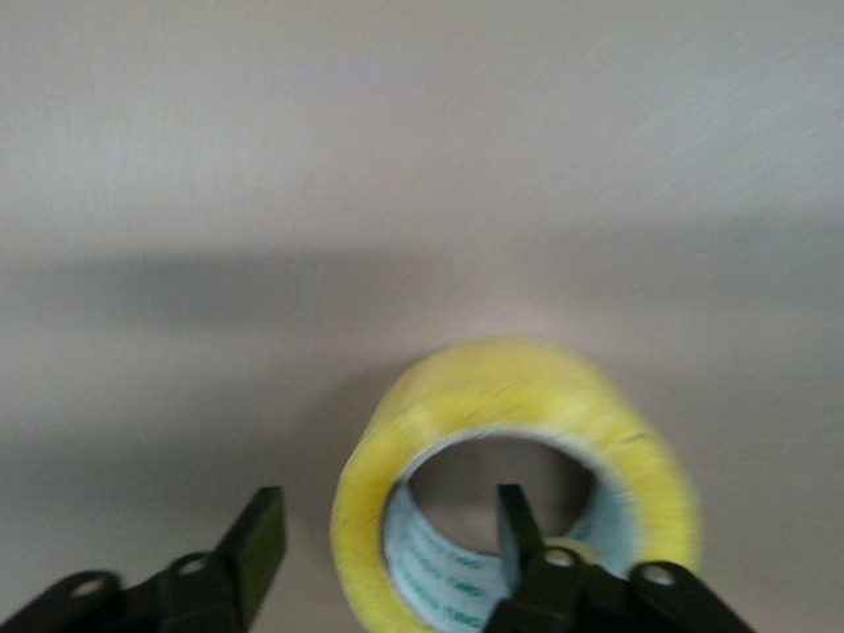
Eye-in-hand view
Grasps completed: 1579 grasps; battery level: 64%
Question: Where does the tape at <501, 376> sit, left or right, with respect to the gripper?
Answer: With respect to the fingers, the tape at <501, 376> is located on the right.

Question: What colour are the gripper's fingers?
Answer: Black

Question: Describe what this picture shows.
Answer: A roll of yellow tape with a pale, green-printed core sits on a plain greyish surface, with two black gripper fingers at the bottom of the view.

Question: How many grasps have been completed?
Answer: 1579 grasps have been completed.

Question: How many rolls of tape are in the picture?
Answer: One

